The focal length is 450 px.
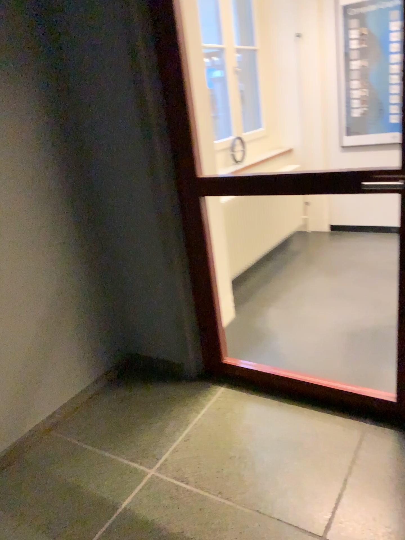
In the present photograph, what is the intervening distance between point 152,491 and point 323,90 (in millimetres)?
3705

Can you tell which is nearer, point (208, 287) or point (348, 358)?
point (208, 287)

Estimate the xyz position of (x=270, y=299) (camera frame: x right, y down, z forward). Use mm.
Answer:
(497, 257, 3250)

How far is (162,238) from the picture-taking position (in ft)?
7.20

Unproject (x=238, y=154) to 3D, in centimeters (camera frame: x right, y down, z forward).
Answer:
(34, -102, 415)

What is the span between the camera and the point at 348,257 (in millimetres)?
3791

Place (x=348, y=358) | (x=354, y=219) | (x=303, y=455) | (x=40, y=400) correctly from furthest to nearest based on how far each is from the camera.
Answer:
(x=354, y=219) > (x=348, y=358) > (x=40, y=400) > (x=303, y=455)

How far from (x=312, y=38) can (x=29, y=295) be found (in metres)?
3.44

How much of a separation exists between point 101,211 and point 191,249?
1.84 ft

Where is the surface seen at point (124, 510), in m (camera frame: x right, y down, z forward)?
(-0.29, 0.93, 1.69)

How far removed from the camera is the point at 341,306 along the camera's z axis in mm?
2986

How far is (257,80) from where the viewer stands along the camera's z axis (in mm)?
4406

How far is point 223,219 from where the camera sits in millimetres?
3352

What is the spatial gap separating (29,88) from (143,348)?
4.81ft

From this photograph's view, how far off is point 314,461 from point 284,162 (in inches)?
125

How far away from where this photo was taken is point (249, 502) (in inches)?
65.0

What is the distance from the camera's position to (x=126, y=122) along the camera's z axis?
2051 mm

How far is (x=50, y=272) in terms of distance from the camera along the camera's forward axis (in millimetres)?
2211

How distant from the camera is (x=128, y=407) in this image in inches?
90.0

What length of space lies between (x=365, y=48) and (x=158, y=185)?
2792 mm

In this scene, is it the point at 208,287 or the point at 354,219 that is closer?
the point at 208,287

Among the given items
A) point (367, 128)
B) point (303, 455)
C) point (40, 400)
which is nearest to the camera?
point (303, 455)

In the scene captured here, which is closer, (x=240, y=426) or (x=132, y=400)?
(x=240, y=426)
